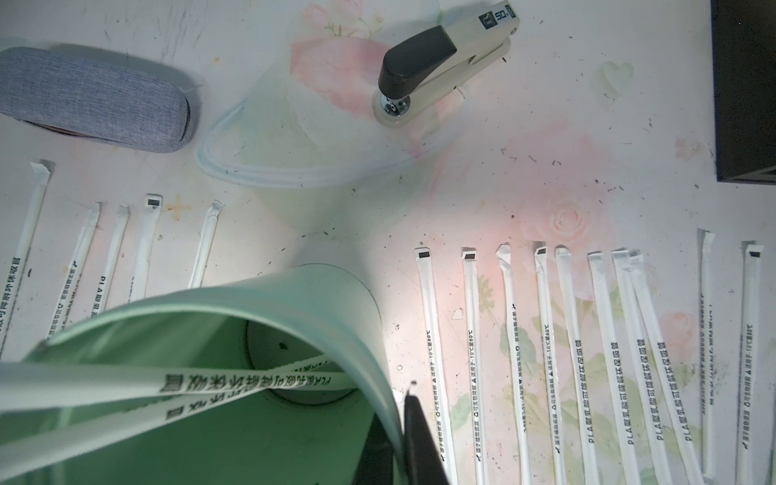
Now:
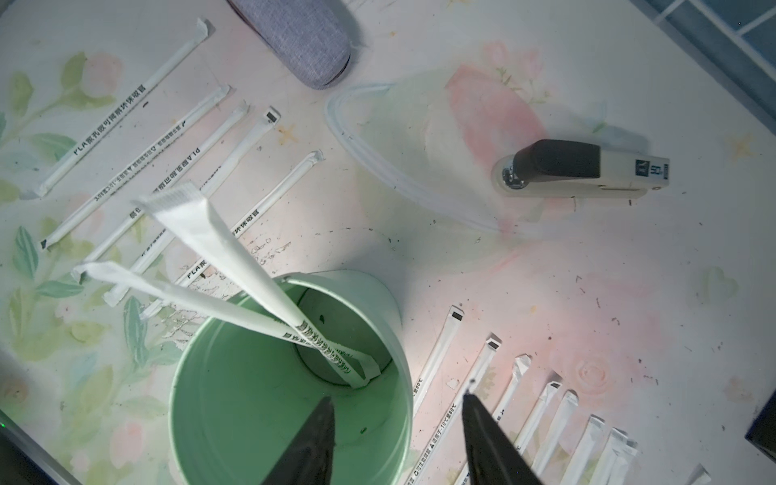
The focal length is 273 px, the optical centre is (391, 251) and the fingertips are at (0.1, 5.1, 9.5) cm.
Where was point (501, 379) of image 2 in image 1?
[495, 280]
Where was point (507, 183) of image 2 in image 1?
[393, 114]
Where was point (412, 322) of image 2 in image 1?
[389, 289]
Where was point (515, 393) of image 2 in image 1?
[514, 283]
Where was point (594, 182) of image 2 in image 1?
[458, 59]
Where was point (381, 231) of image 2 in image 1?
[313, 231]
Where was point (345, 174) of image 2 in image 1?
[251, 205]
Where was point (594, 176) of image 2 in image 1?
[450, 51]
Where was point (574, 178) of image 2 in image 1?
[435, 65]
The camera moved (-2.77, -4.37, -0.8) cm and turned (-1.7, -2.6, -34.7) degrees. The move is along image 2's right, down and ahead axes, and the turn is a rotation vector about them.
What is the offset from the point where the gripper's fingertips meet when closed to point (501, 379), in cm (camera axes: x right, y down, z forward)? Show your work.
In image 1: (495, 280)
Lens distortion: small, but non-square pixels can throw off triangulation
Depth by eye ≈ 27.5 cm
Right of the camera ≈ 11.1 cm
Down from the camera ≈ 11.9 cm
Offset = (right, down, depth) - fingertips = (11.1, 11.9, 27.5) - (0.1, 5.1, 9.5) = (11.0, 6.8, 18.0) cm
Between the fingers? no
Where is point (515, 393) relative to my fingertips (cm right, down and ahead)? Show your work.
In image 1: (514, 283)
Lens distortion: small, but non-square pixels can throw off triangulation
Depth by eye ≈ 27.5 cm
Right of the camera ≈ 12.4 cm
Down from the camera ≈ 13.3 cm
Offset = (right, down, depth) - fingertips = (12.4, 13.3, 27.5) - (0.1, 5.1, 9.5) = (12.3, 8.2, 18.0) cm
Between the fingers? no
